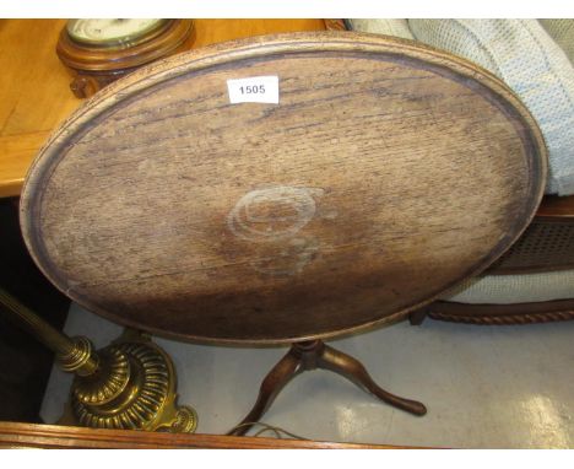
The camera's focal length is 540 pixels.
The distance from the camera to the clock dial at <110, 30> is 83 centimeters.
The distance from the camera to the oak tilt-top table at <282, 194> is 58 centimeters.
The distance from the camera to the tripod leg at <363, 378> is 110 centimeters.
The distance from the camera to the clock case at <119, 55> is 81 centimeters.
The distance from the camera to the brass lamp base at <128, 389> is 115 centimeters.
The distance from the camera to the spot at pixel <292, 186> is 57 centimeters.
